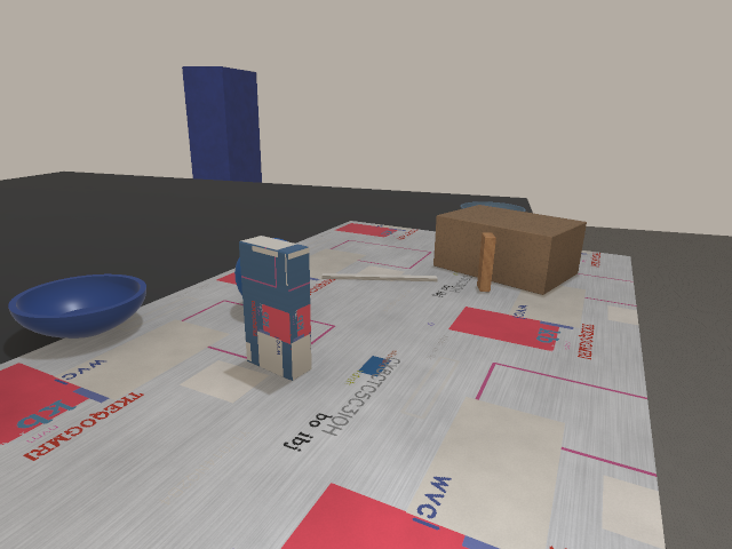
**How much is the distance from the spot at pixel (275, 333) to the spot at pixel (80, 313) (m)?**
0.148 m

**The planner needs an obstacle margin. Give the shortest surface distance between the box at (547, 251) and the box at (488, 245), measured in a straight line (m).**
0.016 m

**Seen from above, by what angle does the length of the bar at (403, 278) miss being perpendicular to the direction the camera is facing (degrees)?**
1 deg

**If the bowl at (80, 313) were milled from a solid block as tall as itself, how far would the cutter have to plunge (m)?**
0.023 m

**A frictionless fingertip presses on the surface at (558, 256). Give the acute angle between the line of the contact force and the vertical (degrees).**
90 deg

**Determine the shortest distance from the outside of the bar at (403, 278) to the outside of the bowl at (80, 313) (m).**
0.176 m

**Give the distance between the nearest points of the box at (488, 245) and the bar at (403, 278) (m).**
0.041 m

